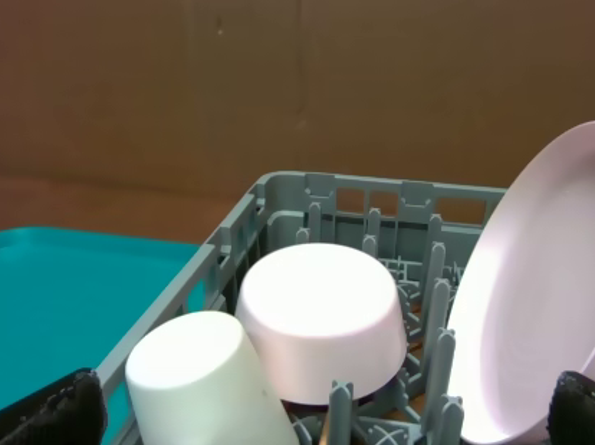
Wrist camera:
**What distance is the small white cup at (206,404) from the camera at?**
202 mm

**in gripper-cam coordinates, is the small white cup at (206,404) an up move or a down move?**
down

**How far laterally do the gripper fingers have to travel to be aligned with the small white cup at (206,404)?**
left: 52 mm

